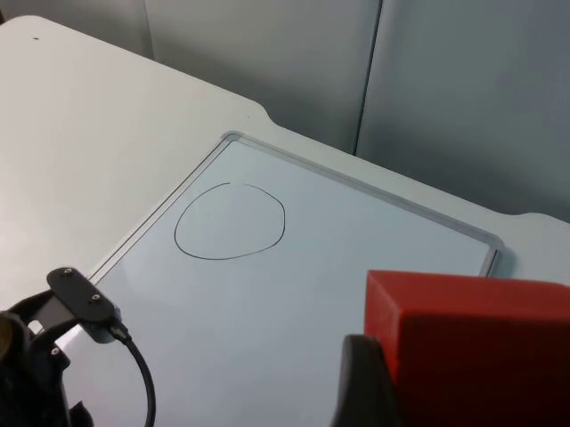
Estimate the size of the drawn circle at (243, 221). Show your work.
Actual span ≈ 12.8 cm
Opposite edges: (178, 221), (284, 221)
Span in pixels = 284 - 178 = 106 px
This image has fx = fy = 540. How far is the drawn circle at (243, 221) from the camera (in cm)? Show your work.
Depth = focal length * actual span / span in pixels = 540 * 12.8 / 106 = 65.2 cm
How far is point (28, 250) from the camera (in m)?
0.627
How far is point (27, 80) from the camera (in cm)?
83.1
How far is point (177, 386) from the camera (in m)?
0.523
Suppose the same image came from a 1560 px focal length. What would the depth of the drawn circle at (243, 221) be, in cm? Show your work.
Depth = focal length * actual span / span in pixels = 1560 * 12.8 / 106 = 188.4 cm
